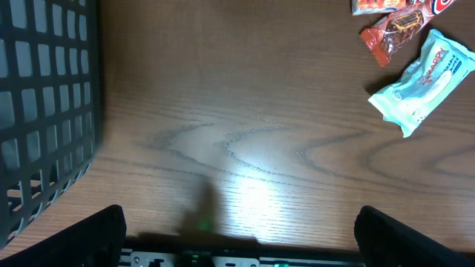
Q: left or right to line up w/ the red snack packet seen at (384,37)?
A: right
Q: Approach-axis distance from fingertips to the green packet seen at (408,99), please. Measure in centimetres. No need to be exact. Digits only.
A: 22
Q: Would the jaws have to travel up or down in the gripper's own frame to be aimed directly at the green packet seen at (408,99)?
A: down
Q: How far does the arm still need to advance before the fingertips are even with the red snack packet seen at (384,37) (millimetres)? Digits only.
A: 249
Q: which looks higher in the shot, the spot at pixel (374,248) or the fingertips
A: the fingertips
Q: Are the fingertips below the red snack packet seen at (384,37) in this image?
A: yes
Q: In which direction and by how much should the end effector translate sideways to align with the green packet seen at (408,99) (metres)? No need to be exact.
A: 0.21 to the right
